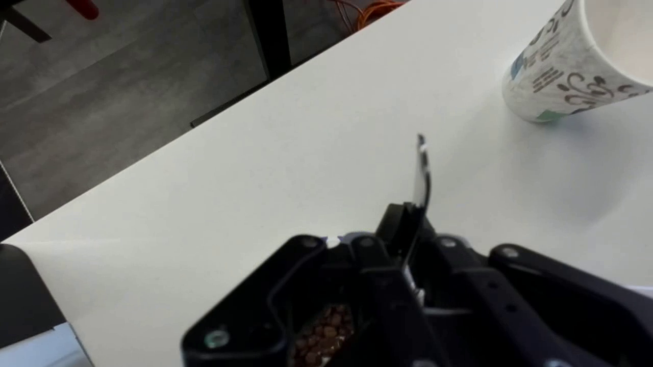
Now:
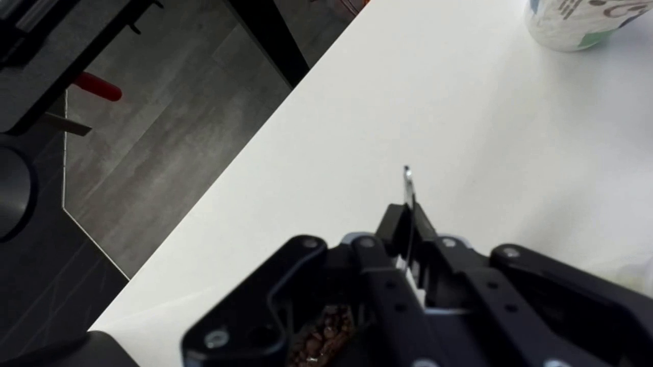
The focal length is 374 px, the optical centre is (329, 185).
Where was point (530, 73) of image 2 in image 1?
[494, 127]
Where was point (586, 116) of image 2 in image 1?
[526, 177]
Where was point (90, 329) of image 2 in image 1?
[4, 242]
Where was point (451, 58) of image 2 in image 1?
[436, 93]
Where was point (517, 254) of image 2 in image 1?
on the gripper
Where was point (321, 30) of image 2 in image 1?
[310, 26]
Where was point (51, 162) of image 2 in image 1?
out of view
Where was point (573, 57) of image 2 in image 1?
[530, 126]
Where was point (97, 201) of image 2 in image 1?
[16, 117]
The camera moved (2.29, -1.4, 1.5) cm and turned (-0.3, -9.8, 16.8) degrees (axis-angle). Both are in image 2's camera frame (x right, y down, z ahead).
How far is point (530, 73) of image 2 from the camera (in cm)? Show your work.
Match in image 1: (494, 127)
Lens distortion: small
Corrected for the turn = (494, 127) rotated by (0.3, 9.8, -16.8) degrees = (549, 60)
Parallax in x = 549 − 530 = 19 px
Pixels from centre = 549 − 329 = 220 px
Depth = (focal length × move right − pixels from centre × move ahead) ÷ parallax = (374 × 2.29 − 220 × 1.5) ÷ 19 = (856.46 − 330) ÷ 19 = 526.46 ÷ 19 = 27.7 cm
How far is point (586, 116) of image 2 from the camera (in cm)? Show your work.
Match in image 1: (526, 177)
Lens distortion: small
Corrected for the turn = (526, 177) rotated by (0.3, 9.8, -16.8) degrees = (603, 101)
Parallax in x = 603 − 586 = 17 px
Pixels from centre = 603 − 329 = 274 px
Depth = (focal length × move right − pixels from centre × move ahead) ÷ parallax = (374 × 2.29 − 274 × 1.5) ÷ 17 = (856.46 − 411) ÷ 17 = 445.46 ÷ 17 = 26.2 cm
